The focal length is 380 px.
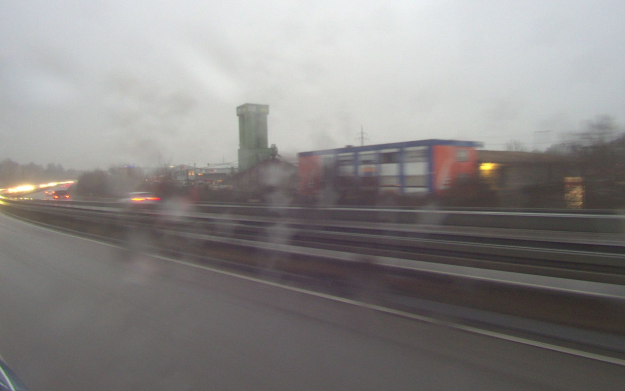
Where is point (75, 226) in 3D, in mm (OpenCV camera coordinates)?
(-10821, 1356, 16857)

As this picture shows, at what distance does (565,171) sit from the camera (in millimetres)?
17735

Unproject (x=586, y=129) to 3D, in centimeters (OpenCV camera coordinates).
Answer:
(2235, -525, 3121)

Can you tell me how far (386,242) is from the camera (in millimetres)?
6188

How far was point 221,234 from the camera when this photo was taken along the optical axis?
9.02 metres

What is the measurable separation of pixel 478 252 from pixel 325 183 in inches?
765

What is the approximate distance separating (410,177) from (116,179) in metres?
54.1

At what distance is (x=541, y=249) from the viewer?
16.7 ft

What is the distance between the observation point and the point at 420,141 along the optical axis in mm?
45255

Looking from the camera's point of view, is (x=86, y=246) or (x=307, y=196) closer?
(x=86, y=246)

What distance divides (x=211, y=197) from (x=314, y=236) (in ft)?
92.3

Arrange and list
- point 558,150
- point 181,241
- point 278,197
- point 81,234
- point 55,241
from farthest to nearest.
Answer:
point 278,197
point 558,150
point 81,234
point 55,241
point 181,241

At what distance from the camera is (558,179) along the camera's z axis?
18.8 m

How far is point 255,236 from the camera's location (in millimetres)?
8202

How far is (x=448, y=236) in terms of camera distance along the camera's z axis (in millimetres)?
6269

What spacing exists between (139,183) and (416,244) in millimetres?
67791

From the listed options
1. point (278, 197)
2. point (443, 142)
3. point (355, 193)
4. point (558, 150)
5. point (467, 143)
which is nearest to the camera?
point (558, 150)

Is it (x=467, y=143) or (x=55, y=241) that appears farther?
(x=467, y=143)

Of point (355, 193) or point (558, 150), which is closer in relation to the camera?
point (558, 150)

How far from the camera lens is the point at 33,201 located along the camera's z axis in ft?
78.7

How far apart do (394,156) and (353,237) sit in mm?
43370

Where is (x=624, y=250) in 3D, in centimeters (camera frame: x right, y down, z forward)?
(385, 65, 477)

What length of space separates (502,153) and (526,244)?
599 inches
